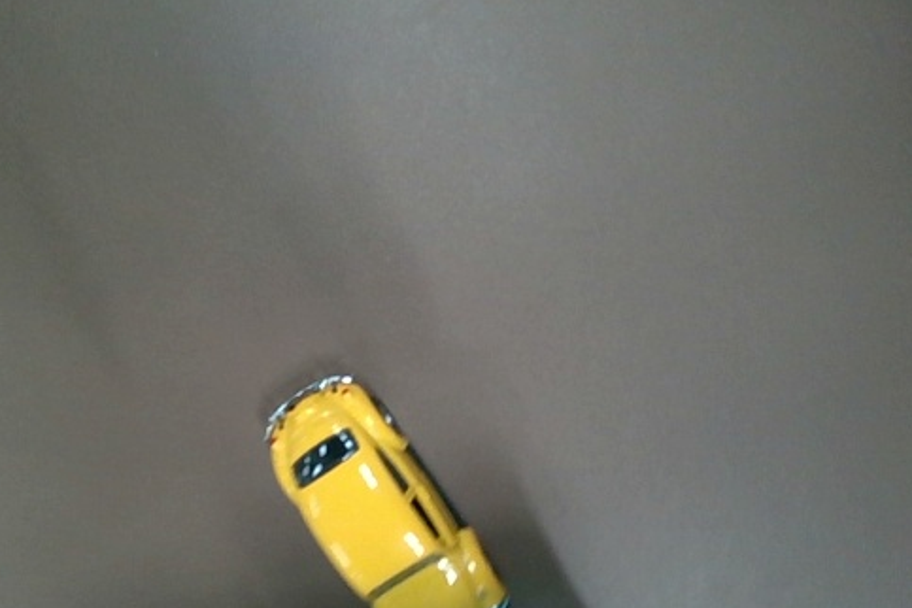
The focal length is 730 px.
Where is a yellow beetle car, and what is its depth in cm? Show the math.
Position in the image: (372, 506)
Edge pixels: (329, 556), (433, 481)
Apparent size = sqrt((433 - 329)^2 + (556 - 481)^2) = 128 px
Real size: about 4.5 cm
Depth = focal length * real size / apparent size = 730 * 4.5 / 128 = 25.7 cm
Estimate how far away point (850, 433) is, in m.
0.255
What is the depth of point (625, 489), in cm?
26.9
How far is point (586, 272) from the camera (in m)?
0.258
